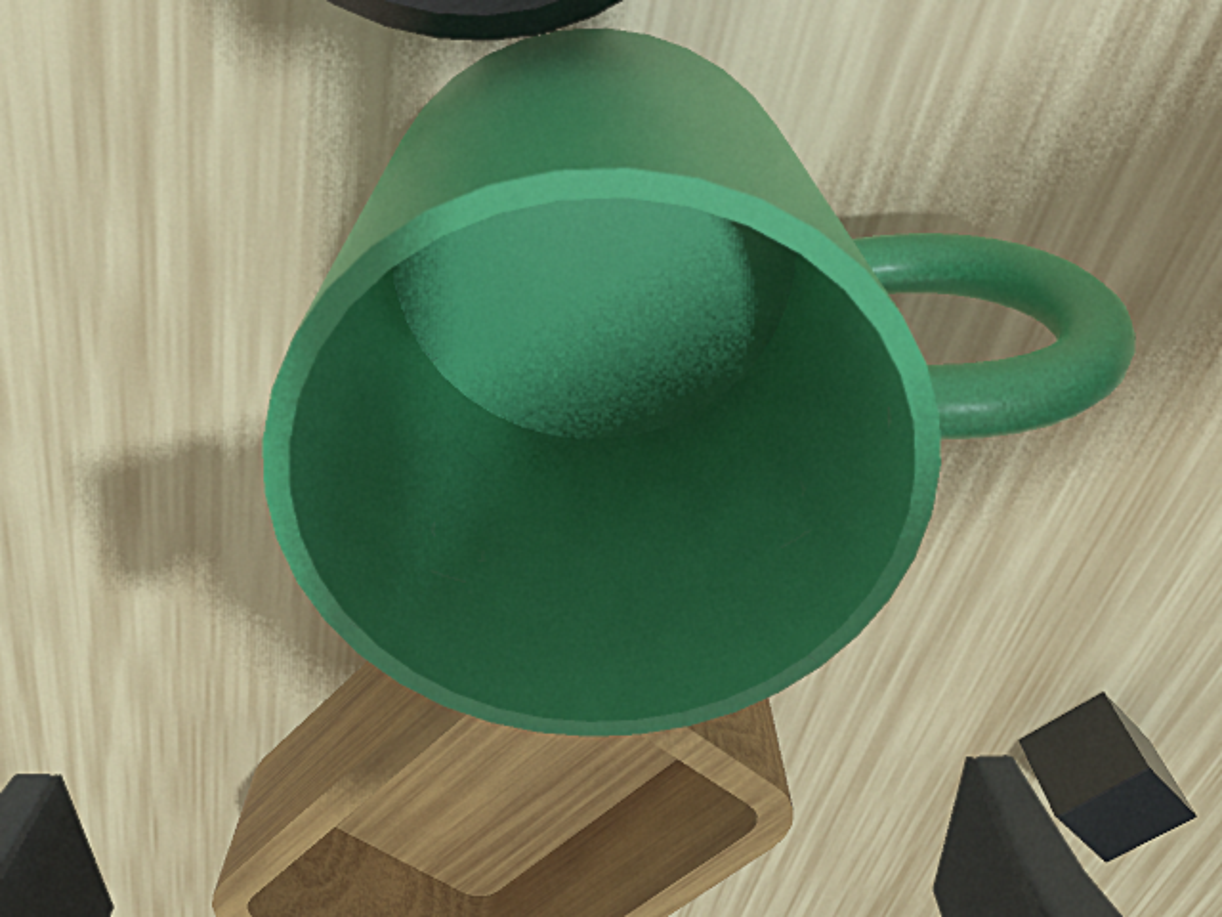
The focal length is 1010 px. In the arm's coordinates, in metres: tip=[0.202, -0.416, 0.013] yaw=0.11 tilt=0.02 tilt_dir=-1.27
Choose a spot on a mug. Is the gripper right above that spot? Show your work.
Mug: pixel (632, 398)
Spot straight below the gripper: (544, 419)
Error right in the image ≈ 0.018 m
Error up in the image ≈ 0.005 m
Image right, in the arm's axes = (cos(yaw), sin(yaw)) = (cos(0.11), sin(0.11)) = (0.994, 0.110)
Image up, in the arm's axes = (-sin(yaw), cos(yaw)) = (-0.110, 0.994)
Move = error right × image right + error up × image up = 0.018 × (0.994, 0.110) + 0.005 × (-0.110, 0.994) = (0.017, 0.007) m
Target = tip + move = (0.202, -0.416) + (0.017, 0.007) = (0.219, -0.409) m
Distance to move = √(0.017² + 0.007²) = 0.018 m
Lined up (within 0.02 m)? 0.018 < 0.02, so yes
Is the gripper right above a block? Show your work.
Block: pixel (1104, 778)
Spot straight below the gripper: (544, 419)
Error right in the image ≈ 0.132 m
Error up in the image ≈ -0.091 m
Image right, in the arm's axes = (cos(yaw), sin(yaw)) = (cos(0.11), sin(0.11)) = (0.994, 0.110)
Image up, in the arm's axes = (-sin(yaw), cos(yaw)) = (-0.110, 0.994)
Move = error right × image right + error up × image up = 0.132 × (0.994, 0.110) + (-0.091) × (-0.110, 0.994) = (0.141, -0.076) m
Target = tip + move = (0.202, -0.416) + (0.141, -0.076) = (0.343, -0.492) m
Distance to move = √(0.141² + (-0.076)²) = 0.160 m
Lined up (within 0.02 m)? 0.160 ≥ 0.02, so no
